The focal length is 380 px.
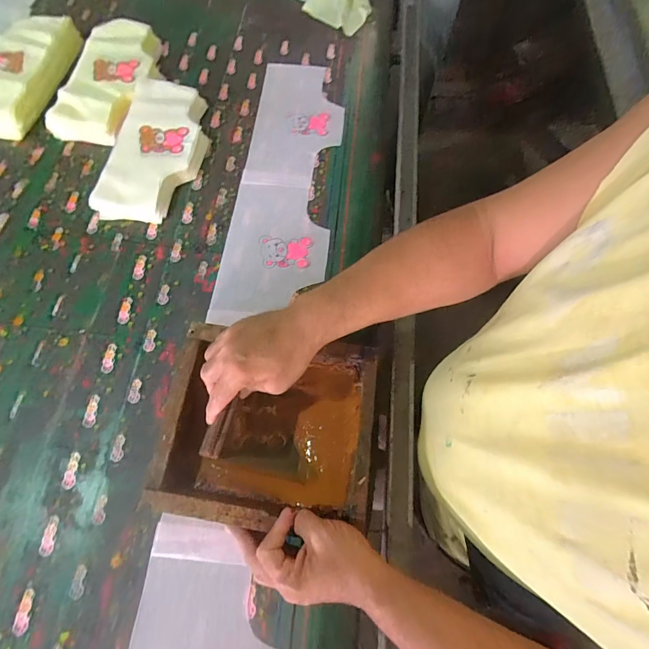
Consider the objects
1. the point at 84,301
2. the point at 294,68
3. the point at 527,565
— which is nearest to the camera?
the point at 527,565

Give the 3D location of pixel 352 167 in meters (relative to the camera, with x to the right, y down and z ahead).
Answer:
(0.052, -0.288, 0.692)

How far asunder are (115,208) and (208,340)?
1.011 ft

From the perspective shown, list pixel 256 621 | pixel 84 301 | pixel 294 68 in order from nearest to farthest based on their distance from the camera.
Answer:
1. pixel 256 621
2. pixel 84 301
3. pixel 294 68

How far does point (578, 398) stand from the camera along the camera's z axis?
0.269m

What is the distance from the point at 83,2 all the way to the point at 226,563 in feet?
4.068

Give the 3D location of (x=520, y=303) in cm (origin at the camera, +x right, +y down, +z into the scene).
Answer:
(18.5, -1.9, 35.5)

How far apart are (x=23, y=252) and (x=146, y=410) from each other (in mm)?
361

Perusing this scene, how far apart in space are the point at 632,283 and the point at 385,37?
3.128ft

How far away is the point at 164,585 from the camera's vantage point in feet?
1.450

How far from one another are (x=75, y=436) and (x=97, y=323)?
0.165 metres

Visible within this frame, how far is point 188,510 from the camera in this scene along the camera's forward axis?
1.428ft

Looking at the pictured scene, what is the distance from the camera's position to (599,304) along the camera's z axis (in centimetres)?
25.9

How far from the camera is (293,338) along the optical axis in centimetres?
40.2

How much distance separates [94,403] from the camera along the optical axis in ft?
1.723

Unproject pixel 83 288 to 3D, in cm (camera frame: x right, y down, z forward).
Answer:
(-37.7, -5.6, 59.0)

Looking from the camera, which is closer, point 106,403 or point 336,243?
point 106,403

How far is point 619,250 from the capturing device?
0.260m

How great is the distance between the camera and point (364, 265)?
42.0 cm

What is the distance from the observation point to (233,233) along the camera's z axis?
2.049 ft

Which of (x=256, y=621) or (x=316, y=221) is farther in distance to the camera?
(x=316, y=221)

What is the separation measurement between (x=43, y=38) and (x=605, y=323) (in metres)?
1.083

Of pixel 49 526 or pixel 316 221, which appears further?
pixel 316 221
